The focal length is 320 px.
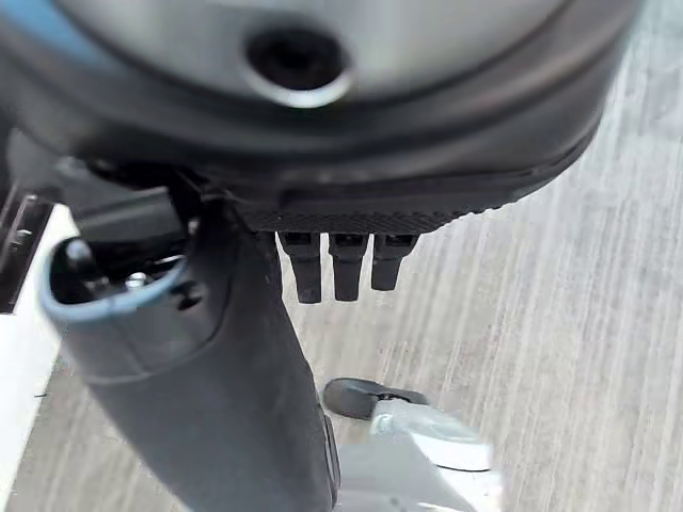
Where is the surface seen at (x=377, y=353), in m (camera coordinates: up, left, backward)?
(-0.167, -0.071, -0.624)

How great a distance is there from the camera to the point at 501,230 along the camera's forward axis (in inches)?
24.71

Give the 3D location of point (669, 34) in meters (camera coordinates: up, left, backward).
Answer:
(0.476, -0.671, -0.629)

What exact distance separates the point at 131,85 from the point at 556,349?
0.72m

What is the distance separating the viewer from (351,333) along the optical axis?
2.083 ft

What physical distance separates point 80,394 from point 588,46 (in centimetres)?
92.6

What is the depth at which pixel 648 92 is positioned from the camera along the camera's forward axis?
62.9 cm

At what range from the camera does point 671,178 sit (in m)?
0.61

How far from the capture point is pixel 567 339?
59.2cm

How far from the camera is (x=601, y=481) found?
0.56 metres

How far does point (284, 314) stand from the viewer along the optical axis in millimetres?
74

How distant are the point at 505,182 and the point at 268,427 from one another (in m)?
0.07

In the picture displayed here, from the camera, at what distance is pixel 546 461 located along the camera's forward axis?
57.4 cm

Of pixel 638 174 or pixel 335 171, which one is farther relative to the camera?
pixel 638 174

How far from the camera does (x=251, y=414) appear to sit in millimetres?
62

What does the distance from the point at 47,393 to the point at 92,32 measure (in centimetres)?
94.6

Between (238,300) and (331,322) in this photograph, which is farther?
(331,322)

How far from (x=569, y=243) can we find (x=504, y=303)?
0.555 feet

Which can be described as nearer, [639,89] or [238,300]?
[238,300]

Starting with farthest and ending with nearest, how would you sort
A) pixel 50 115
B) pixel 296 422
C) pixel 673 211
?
pixel 673 211, pixel 296 422, pixel 50 115

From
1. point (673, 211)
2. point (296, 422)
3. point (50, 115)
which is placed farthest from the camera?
point (673, 211)

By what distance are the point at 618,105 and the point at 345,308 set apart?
0.68 meters

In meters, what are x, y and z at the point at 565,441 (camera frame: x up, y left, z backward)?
(-0.309, -0.400, -0.573)
